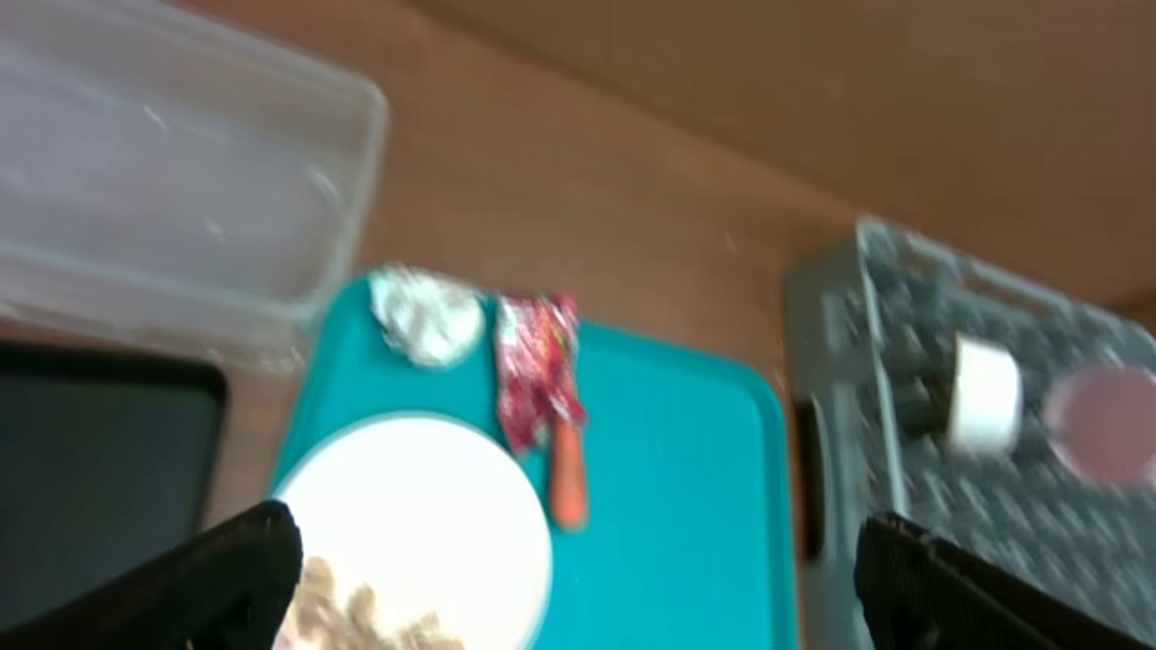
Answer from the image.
A ruler laid along the red wrapper near x=535, y=333 would read about 116 millimeters.
To fit around the red wrapper near x=535, y=333, the fingers should spread 59 millimeters.
Along the camera's viewing axis, the red wrapper near x=535, y=333 is 468 millimeters out.
In the real scene, the red wrapper near x=535, y=333 and the teal tray near x=676, y=569 are separated by 222 millimeters, point to point.
